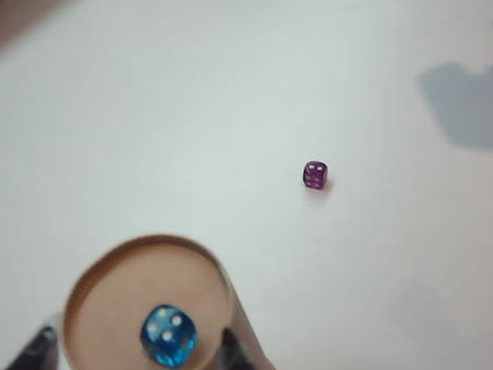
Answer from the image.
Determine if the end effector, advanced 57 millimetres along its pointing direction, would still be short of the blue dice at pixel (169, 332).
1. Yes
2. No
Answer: 2
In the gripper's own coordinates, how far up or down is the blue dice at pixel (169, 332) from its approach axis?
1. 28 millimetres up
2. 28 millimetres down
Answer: 2
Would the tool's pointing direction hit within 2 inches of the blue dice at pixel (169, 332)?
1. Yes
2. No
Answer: 1
